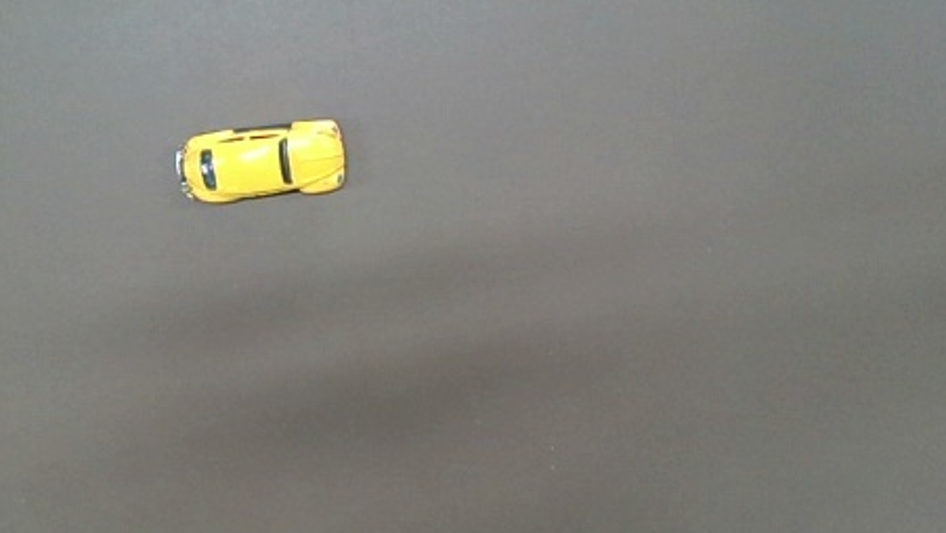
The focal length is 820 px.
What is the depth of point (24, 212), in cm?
55.0
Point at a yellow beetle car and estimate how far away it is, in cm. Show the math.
Position in the image: (229, 164)
Endpoints: (177, 170), (343, 153)
Size in pixels = sqrt((343 - 177)^2 + (170 - 153)^2) = 167 px
Real size ≈ 11.1 cm
Distance = focal length * real size / size in pixels = 820 * 11.1 / 167 = 54.5 cm
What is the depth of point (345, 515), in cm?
61.0
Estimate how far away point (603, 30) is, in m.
0.54
